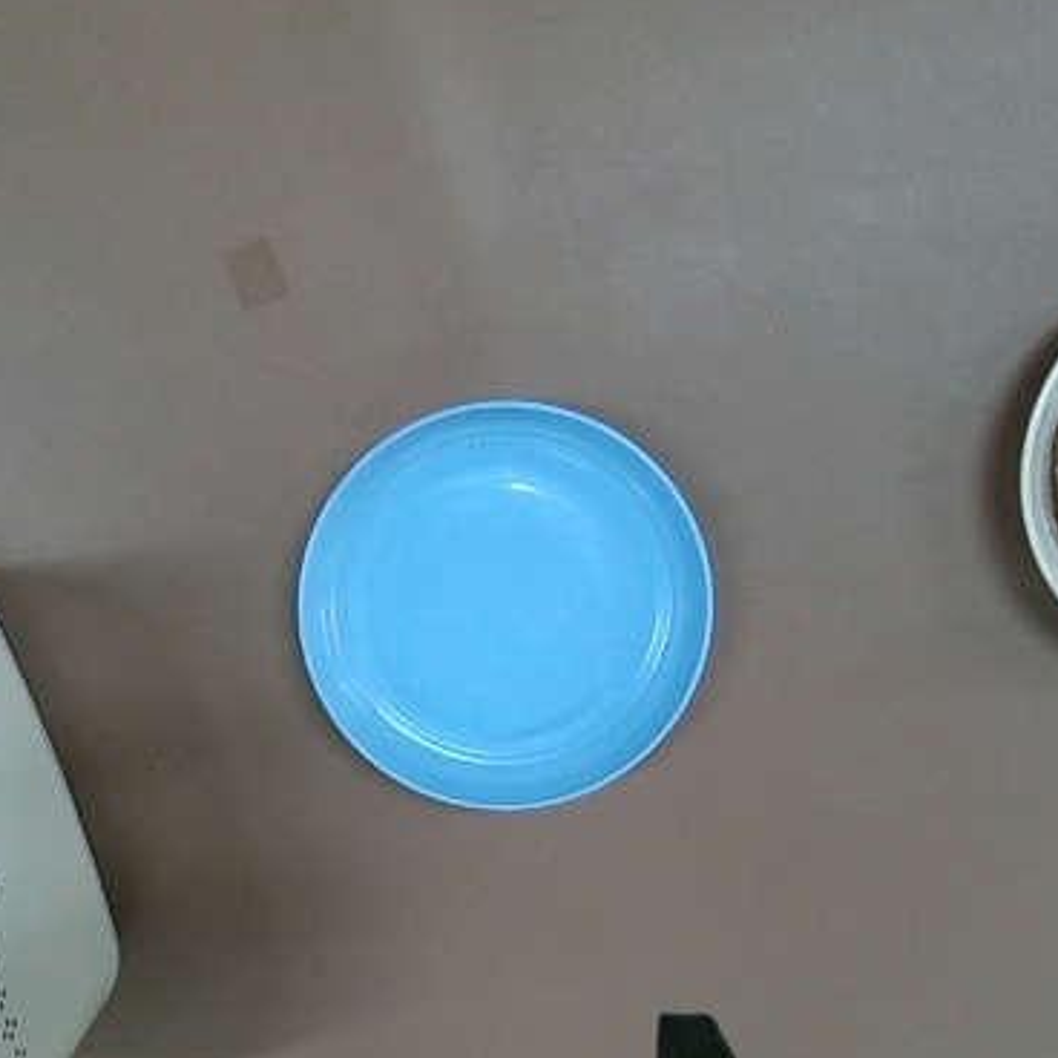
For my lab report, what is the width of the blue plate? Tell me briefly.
I'd say 198 mm.

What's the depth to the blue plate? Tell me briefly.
Roughly 550 mm from the viewpoint.

